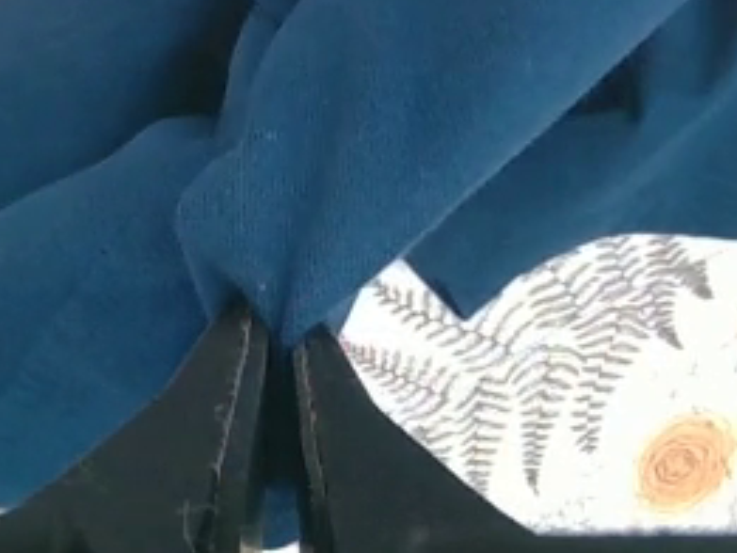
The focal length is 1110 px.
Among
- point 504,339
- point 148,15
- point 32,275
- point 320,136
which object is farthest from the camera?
point 504,339

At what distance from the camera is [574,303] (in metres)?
0.35

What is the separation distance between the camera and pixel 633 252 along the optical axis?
0.35 meters

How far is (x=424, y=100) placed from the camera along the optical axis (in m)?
0.15

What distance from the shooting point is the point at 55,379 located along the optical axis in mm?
183

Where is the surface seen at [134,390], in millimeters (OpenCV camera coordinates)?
(-38, 19, 180)

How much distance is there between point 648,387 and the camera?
0.38 metres

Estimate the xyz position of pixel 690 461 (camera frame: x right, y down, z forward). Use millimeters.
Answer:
(110, 63, 394)

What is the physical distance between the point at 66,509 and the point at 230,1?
18.5 centimetres

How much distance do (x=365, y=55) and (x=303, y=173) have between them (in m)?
0.02

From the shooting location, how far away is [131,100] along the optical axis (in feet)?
0.81

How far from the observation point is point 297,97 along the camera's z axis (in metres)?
0.15

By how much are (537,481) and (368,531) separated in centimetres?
30.7

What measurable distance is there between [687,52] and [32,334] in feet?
0.60

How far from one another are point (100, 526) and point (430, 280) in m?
0.25

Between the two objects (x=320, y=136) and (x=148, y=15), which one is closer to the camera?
(x=320, y=136)

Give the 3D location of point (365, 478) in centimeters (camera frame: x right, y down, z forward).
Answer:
(0.0, 1.6, 8.8)

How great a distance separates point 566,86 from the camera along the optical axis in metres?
0.16

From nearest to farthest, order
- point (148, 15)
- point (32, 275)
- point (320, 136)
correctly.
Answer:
1. point (320, 136)
2. point (32, 275)
3. point (148, 15)

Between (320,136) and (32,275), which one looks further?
(32,275)

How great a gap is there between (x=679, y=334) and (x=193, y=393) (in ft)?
0.95

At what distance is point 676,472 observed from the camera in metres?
0.39
